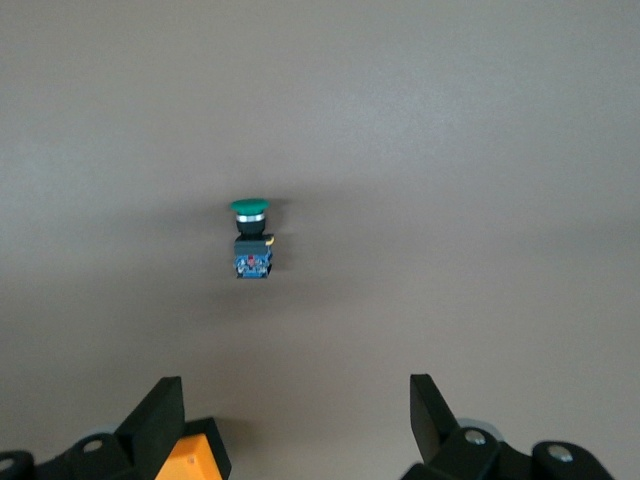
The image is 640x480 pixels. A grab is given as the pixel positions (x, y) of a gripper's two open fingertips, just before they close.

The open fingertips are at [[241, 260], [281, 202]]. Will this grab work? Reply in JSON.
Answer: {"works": false, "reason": "finger_hits_object"}

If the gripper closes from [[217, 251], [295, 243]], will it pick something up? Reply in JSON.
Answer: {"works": true}

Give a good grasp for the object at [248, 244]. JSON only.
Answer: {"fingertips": [[228, 237], [284, 237]]}

